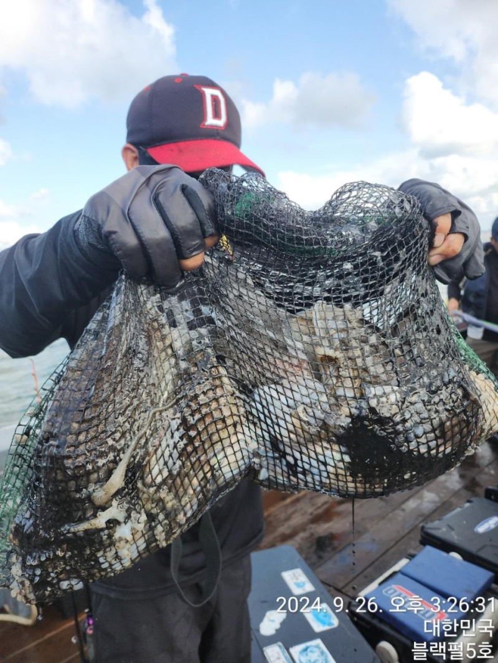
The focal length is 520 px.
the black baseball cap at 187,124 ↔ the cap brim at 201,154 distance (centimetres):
5
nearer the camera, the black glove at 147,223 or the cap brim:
black glove
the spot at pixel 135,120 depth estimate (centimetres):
77
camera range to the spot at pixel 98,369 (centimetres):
54
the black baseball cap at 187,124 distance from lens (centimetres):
76
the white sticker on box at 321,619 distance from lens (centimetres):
95
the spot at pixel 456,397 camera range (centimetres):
55
